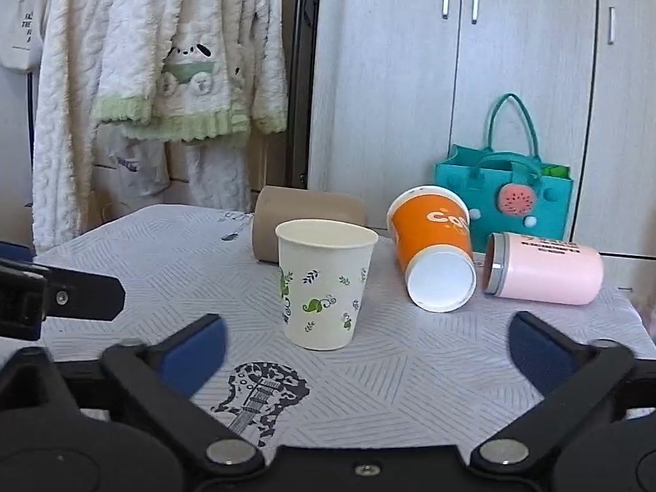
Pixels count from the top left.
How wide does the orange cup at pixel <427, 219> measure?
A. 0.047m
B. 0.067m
B.
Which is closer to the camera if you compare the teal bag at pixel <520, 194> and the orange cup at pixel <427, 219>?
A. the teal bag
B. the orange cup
B.
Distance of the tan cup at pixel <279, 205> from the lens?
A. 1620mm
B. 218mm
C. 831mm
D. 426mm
D.
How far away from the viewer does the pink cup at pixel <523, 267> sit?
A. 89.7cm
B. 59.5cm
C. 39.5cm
C.
